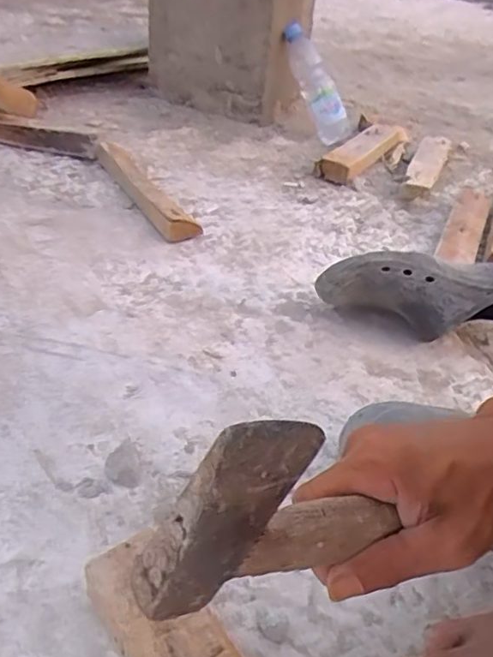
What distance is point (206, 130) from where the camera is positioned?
1204 millimetres

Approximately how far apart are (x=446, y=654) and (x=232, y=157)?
2.951 ft

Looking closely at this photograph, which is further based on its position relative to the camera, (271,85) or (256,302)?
(271,85)

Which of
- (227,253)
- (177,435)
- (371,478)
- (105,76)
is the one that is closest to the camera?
(371,478)

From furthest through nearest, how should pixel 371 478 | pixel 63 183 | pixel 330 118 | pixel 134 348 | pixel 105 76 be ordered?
1. pixel 105 76
2. pixel 330 118
3. pixel 63 183
4. pixel 134 348
5. pixel 371 478

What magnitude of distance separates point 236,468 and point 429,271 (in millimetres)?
488

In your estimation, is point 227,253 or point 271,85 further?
point 271,85

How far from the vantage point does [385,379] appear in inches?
24.37

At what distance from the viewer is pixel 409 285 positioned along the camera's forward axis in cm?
62.5

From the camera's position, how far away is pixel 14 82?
1193mm

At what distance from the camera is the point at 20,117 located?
3.522ft

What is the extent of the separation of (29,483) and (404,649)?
306 millimetres

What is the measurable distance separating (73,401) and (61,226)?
0.36 meters

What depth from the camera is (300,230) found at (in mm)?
859

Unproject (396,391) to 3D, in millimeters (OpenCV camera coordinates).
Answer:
(155, 65, 609)

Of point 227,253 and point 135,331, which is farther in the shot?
point 227,253

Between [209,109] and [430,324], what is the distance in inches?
31.60

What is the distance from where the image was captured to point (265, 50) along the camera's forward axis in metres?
1.11

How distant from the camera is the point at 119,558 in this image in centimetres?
38.7

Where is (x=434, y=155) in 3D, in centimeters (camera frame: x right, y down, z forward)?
(34.4, -31.7, 108.0)

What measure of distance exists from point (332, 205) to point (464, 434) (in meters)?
0.70

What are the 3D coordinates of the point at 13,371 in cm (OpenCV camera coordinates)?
(-22.9, 4.2, 58.2)

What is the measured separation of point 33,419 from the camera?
1.733 feet
